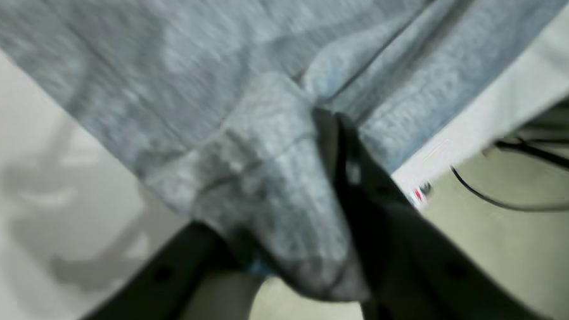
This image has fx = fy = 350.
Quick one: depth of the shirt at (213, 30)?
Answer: Estimated at 22.6 cm.
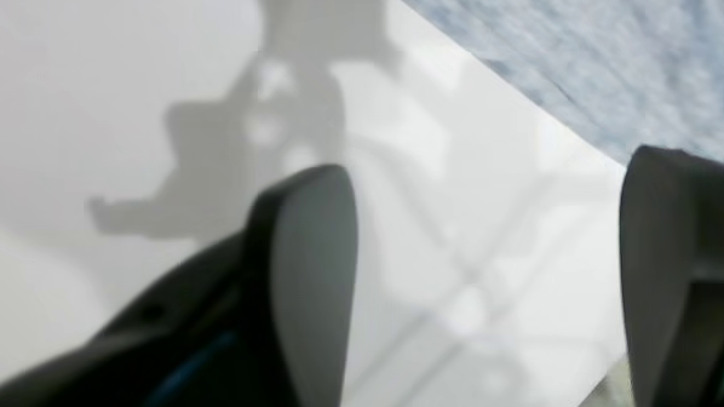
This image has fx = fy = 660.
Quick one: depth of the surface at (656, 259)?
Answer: Estimated at 8.9 cm.
